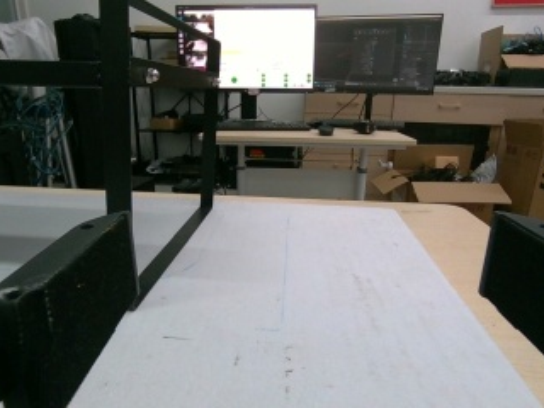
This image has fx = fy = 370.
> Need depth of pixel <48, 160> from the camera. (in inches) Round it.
The depth is 84 inches.
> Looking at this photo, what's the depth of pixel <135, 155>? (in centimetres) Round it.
Pixel <135, 155> sits about 315 centimetres away.
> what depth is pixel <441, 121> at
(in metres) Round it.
Pixel <441, 121> sits about 2.30 metres away.
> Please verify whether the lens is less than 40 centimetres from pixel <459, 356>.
Yes.
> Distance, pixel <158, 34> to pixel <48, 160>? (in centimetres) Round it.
137 centimetres
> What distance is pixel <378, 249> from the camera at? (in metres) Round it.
Maybe 0.33 metres.
